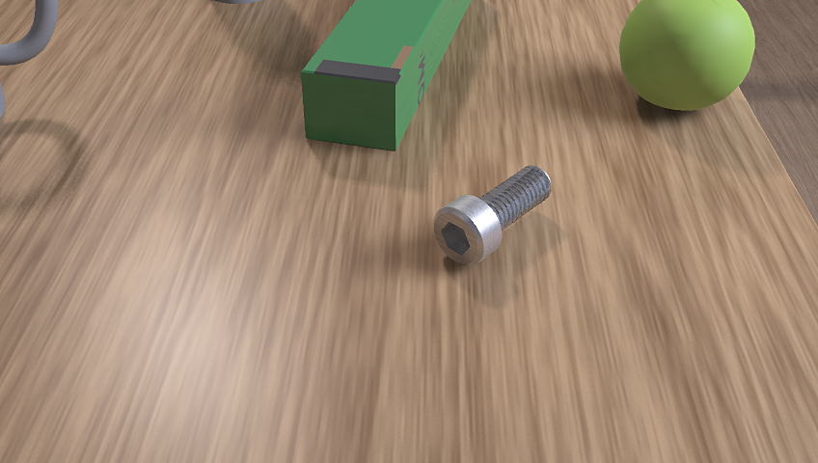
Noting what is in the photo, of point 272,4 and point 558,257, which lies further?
point 272,4

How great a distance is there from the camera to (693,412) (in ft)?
0.92

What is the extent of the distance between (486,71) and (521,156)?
0.08 meters

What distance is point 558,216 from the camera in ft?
1.19

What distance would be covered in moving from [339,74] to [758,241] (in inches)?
7.40

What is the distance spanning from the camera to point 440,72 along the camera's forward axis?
0.46 metres

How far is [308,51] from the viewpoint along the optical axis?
1.579 feet

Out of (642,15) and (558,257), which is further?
(642,15)

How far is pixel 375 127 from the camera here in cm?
39.5

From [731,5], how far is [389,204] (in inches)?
7.26

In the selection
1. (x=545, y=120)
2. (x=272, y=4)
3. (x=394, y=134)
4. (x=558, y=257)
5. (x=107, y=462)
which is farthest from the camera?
(x=272, y=4)

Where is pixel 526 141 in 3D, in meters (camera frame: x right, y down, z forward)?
(0.055, -0.042, 0.408)

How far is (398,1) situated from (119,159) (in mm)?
161

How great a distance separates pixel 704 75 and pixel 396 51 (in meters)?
0.14

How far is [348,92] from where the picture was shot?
1.270 feet

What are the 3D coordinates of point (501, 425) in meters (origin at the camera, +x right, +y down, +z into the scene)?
(0.029, 0.061, 0.274)

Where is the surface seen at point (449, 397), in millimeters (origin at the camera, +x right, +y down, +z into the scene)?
(13, 54, 283)

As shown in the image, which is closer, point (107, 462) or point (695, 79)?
point (107, 462)

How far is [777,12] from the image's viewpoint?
91.42 inches

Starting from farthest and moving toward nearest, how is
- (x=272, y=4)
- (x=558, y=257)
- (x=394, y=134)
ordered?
(x=272, y=4)
(x=394, y=134)
(x=558, y=257)

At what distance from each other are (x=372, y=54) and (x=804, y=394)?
0.23m

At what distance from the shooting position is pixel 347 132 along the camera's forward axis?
0.40 meters

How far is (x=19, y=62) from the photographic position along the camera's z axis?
0.42 m
